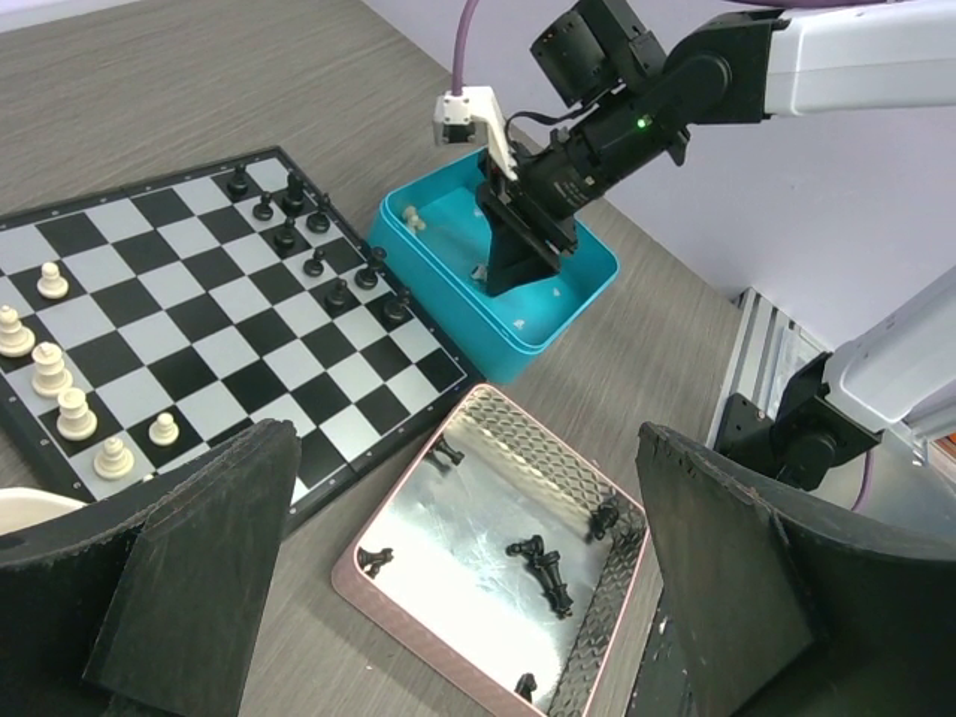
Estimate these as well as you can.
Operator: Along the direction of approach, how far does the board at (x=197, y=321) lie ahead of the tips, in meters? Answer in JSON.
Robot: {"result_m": 0.196}
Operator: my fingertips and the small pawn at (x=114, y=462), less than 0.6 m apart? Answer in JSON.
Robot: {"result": true}
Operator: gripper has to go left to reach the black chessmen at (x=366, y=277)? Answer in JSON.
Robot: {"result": true}
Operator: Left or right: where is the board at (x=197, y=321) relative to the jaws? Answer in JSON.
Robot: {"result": "left"}
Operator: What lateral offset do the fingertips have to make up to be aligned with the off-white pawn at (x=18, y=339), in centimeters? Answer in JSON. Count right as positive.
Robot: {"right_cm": -26.2}
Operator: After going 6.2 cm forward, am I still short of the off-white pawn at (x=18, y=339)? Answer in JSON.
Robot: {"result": true}
